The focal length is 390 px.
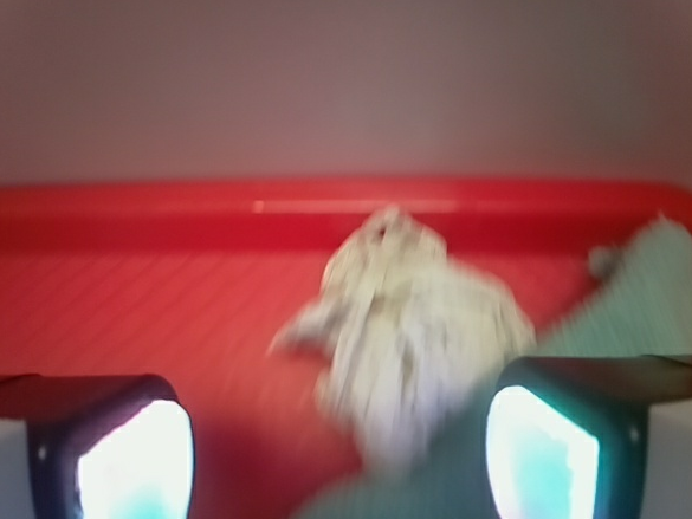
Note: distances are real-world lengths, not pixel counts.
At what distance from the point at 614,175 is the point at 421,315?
0.09 meters

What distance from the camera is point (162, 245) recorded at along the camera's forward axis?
134 millimetres

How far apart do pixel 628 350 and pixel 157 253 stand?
14.4 cm

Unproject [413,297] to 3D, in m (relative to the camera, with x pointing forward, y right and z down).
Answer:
(0.090, 0.015, 0.009)

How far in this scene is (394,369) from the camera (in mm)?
83

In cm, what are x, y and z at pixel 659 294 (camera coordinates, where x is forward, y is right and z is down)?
(10.2, 8.3, 0.9)

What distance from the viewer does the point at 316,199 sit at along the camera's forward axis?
0.13m

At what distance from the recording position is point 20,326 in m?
0.12

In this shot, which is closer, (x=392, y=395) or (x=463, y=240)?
(x=392, y=395)

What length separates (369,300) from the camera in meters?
0.09

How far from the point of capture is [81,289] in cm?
12.8

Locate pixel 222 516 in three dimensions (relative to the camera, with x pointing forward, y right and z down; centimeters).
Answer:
(10.1, -3.3, 7.0)

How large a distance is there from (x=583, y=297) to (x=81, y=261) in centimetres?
17.1

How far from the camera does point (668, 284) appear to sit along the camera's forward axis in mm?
103

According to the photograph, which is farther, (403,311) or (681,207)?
(681,207)

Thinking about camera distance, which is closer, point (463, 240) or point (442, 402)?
point (442, 402)

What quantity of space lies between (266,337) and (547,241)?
0.10m

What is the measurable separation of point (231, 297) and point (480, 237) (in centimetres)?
8.4

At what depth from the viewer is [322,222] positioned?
12.9 centimetres

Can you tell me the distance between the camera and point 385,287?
94mm

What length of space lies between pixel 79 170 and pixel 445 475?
0.15 meters
